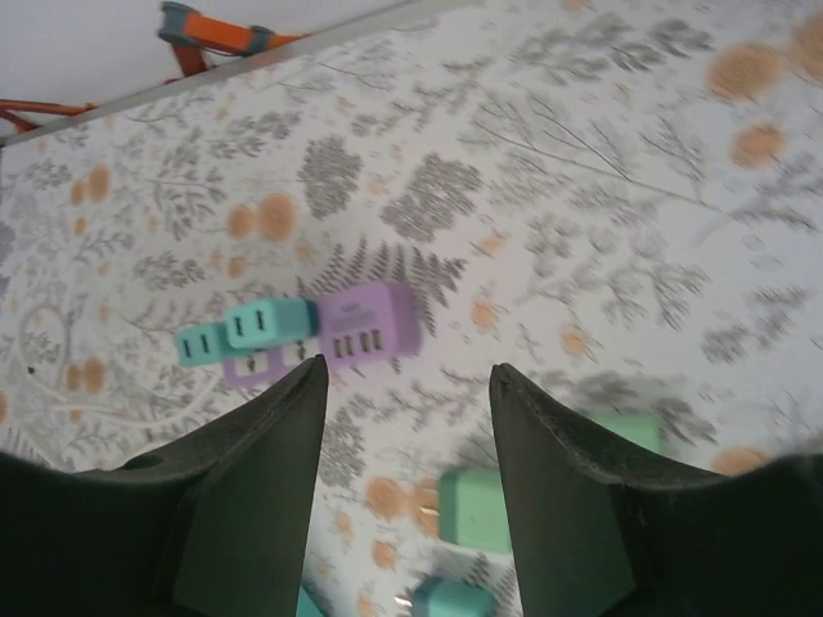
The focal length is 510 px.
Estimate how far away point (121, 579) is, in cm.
5.1
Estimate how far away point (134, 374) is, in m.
0.494
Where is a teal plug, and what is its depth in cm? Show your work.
Pixel: (270, 321)
Endpoints: (228, 328), (317, 316)
Size in pixels = √((317 − 228)² + (328 − 316)²) = 90 px
Physical size ≈ 5.6 cm
Depth = focal length × physical size ÷ size in pixels = 510 × 5.6 ÷ 90 = 31.7 cm
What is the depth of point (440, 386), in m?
0.331
